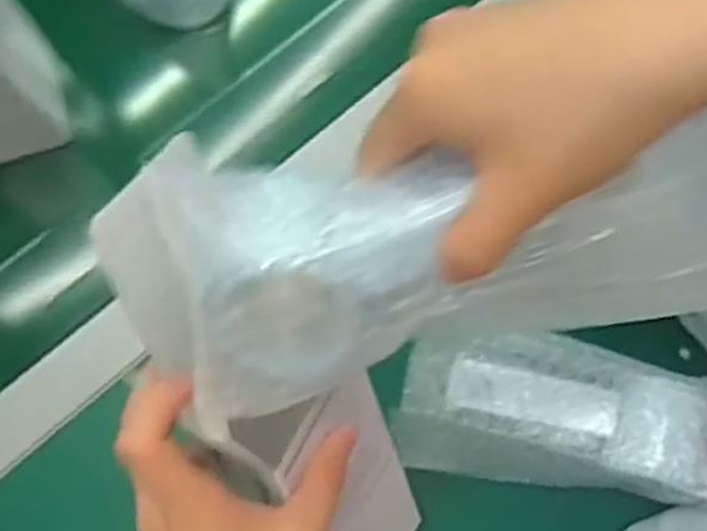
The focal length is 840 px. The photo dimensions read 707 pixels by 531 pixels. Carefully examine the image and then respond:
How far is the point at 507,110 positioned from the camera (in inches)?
9.14

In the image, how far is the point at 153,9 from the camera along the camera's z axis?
0.56 meters

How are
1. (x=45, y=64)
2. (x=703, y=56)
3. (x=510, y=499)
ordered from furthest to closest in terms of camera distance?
(x=45, y=64), (x=510, y=499), (x=703, y=56)

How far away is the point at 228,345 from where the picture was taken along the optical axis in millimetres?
289

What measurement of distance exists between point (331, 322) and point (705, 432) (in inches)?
10.71

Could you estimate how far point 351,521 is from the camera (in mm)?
407

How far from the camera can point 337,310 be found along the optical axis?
28.3 cm

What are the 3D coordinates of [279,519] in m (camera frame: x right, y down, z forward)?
(-0.029, 0.101, 0.331)

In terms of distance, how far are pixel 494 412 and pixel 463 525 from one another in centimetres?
8.3

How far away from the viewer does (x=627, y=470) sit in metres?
0.46

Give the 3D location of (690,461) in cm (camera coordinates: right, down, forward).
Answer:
(18.5, 10.7, 44.4)

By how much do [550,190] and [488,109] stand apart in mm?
29

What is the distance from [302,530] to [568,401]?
0.20m

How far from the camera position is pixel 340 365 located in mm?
295

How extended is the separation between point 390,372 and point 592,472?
13.1 cm

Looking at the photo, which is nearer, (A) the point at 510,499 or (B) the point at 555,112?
(B) the point at 555,112

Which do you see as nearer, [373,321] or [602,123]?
[602,123]

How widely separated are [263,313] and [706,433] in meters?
0.29

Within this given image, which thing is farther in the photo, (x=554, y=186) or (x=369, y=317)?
(x=369, y=317)

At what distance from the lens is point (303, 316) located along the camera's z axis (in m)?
0.28

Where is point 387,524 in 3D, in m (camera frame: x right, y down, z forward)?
(0.018, 0.136, 0.435)

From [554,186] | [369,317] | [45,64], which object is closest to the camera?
[554,186]

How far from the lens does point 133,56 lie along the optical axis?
2.384ft
